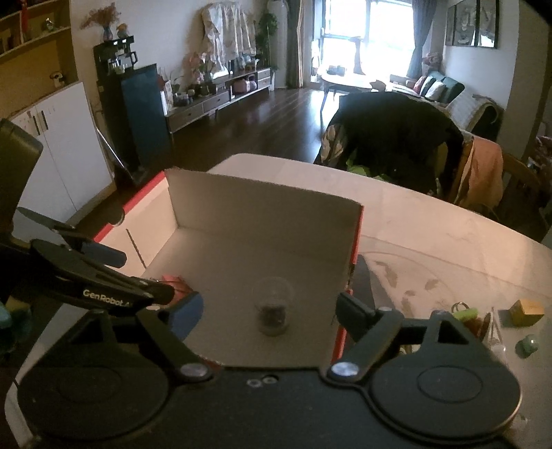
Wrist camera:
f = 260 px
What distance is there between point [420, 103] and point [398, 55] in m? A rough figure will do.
3.8
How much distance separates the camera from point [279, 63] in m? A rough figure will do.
3.7
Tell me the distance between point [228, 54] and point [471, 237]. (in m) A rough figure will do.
3.6
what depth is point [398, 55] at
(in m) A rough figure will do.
3.2
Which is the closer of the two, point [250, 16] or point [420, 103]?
point [420, 103]
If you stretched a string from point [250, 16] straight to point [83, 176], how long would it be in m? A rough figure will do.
3.4
